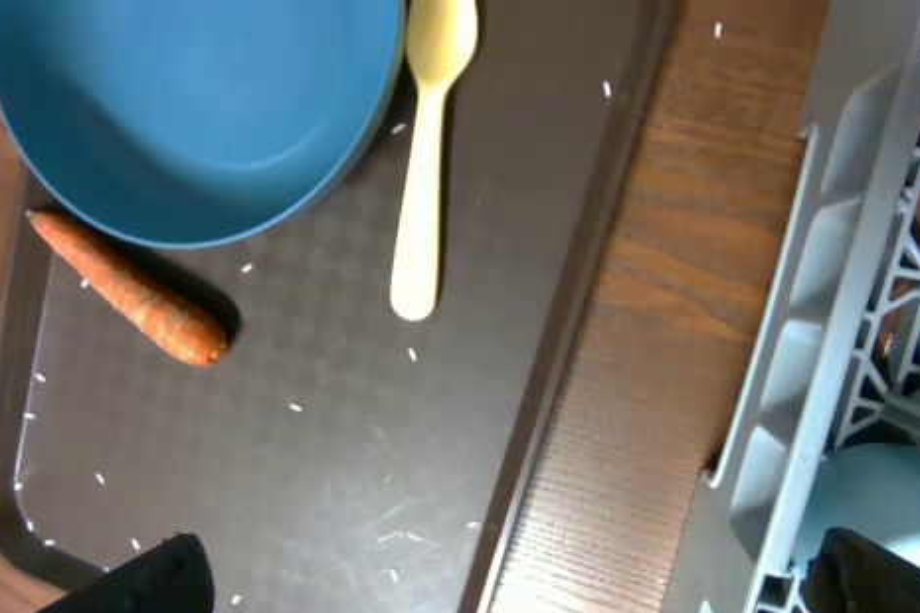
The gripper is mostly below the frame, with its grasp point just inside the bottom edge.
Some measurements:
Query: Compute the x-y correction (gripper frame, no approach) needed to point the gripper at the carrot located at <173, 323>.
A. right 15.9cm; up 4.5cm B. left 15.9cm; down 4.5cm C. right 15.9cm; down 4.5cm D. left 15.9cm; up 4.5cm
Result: B.
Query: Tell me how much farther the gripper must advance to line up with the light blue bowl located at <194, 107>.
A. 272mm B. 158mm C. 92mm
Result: A.
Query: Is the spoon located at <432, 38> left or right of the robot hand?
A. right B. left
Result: B.
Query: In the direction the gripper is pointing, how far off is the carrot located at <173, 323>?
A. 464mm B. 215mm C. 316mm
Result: B.
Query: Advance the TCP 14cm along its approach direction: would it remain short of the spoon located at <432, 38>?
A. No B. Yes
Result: B.
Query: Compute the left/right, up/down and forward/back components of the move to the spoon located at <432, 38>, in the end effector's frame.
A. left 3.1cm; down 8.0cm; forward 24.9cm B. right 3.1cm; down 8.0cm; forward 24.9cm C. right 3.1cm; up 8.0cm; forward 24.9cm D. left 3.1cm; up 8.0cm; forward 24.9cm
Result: D.
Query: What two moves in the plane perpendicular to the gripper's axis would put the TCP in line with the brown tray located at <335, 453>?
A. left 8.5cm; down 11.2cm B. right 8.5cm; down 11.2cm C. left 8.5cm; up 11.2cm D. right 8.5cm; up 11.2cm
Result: A.
